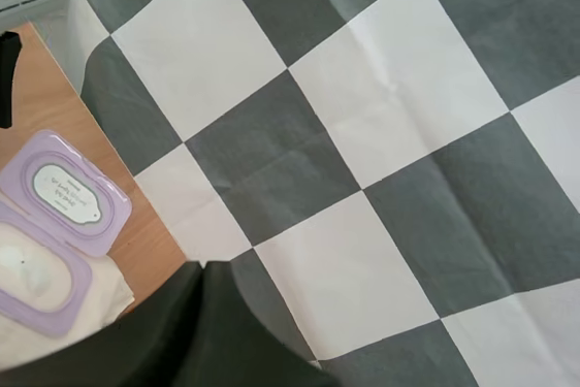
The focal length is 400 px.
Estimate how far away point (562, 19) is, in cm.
32.4
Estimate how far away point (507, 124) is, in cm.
35.7
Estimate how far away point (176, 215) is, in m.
0.506
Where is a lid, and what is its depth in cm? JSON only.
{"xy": [60, 189], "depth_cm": 33.8}
